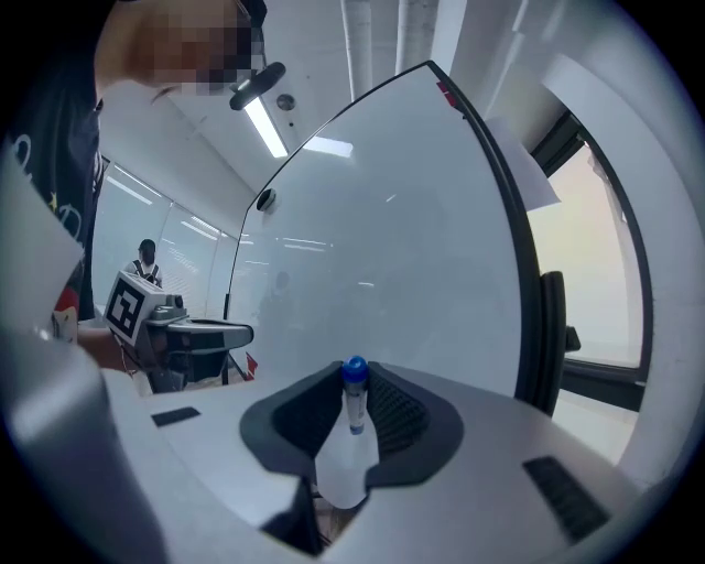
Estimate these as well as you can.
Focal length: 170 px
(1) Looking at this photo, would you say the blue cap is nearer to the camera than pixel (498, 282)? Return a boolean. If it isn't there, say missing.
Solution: True
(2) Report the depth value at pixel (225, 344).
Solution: The depth is 159 millimetres.
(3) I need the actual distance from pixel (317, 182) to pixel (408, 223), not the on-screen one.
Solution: Best guess: 305 millimetres.
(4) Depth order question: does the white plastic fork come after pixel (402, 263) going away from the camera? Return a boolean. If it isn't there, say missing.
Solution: missing
